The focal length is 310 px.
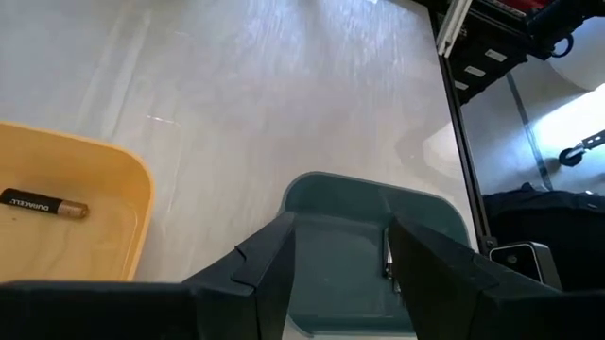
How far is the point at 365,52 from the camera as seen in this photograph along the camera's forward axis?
392 millimetres

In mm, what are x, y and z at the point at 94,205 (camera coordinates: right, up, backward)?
(-142, -22, -204)

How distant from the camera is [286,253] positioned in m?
0.087

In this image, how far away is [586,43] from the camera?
228.3 cm

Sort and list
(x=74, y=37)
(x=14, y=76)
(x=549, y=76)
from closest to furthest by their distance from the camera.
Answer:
(x=14, y=76) < (x=74, y=37) < (x=549, y=76)

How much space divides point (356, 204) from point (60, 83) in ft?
0.823

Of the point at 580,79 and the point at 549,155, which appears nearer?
the point at 549,155

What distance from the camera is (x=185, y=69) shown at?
281 millimetres

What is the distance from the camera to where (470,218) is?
33.5cm

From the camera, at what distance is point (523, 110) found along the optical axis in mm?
2030

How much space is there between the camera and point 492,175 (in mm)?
1624

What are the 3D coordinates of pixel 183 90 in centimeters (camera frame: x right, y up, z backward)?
(-10.8, 7.4, -27.1)

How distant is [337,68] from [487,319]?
34.1cm

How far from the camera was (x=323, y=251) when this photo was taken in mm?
251

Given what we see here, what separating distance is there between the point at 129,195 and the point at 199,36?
0.596 ft

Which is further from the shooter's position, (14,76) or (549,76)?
(549,76)

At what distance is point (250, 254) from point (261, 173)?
196 mm

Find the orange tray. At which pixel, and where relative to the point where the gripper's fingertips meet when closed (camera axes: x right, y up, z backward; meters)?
(109,227), offset (-0.141, -0.017, -0.093)
